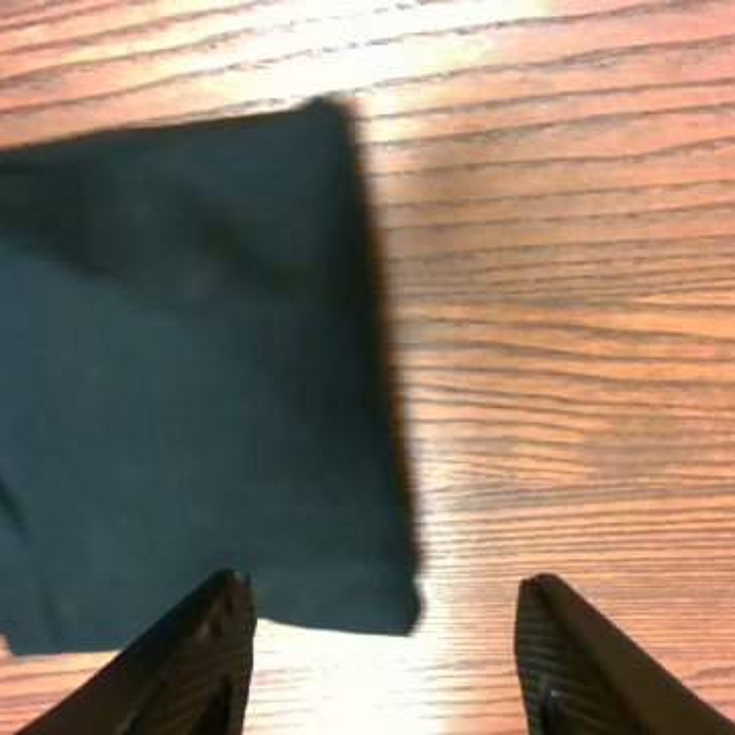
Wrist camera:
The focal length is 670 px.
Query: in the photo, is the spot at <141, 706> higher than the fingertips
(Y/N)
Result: N.
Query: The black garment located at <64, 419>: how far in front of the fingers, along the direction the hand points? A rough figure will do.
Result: The black garment located at <64, 419> is 6 in ahead.
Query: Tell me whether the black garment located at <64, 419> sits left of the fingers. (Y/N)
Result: Y.
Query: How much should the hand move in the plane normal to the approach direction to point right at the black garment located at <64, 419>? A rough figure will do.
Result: Aligning the claw with the black garment located at <64, 419> in the gripper's frame takes 5 in left and 2 in down.
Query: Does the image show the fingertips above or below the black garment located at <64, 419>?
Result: In the image, the fingertips are below the black garment located at <64, 419>.
